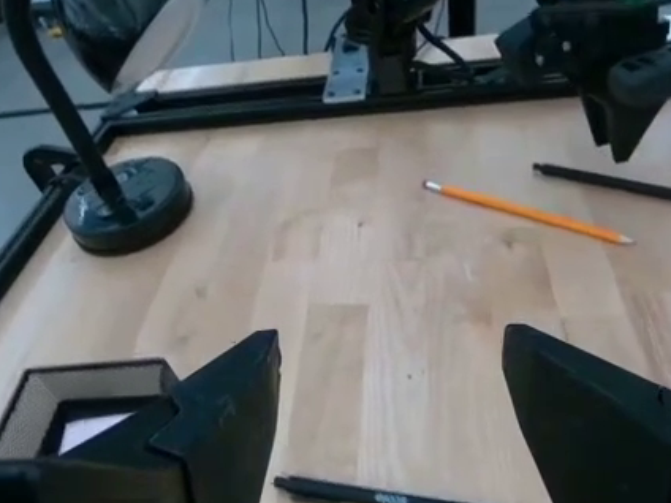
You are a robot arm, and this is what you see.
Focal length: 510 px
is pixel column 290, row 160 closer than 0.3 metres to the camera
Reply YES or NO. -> NO
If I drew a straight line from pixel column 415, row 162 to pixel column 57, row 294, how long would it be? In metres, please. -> 0.367 metres
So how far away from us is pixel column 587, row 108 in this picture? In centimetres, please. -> 42.7 centimetres
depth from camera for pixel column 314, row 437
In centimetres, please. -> 33.4 centimetres
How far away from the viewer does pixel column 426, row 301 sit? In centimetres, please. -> 39.8 centimetres
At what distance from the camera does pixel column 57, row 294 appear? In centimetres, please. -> 47.4 centimetres
